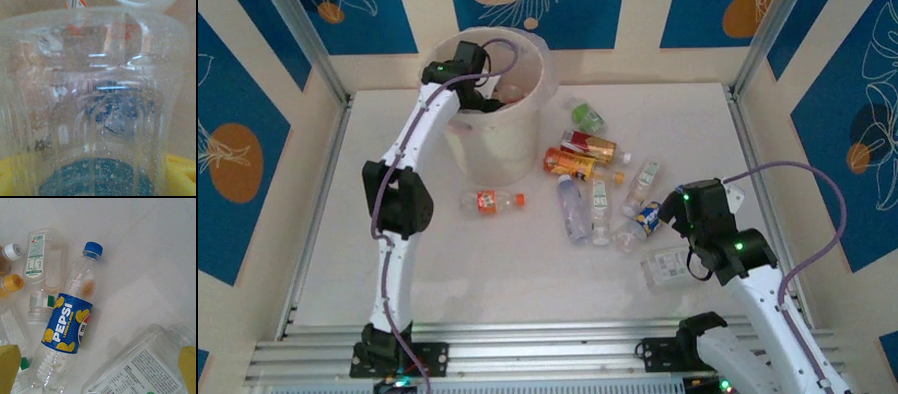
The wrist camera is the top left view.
pixel (192,67) distance from lens: 256 mm
spatial distance pixel (181,130) to pixel (189,156): 41 mm
pixel (181,130) distance to camera: 257 mm
Distance (pixel (194,25), pixel (186,129)): 151 mm
pixel (186,129) distance from lens: 258 mm
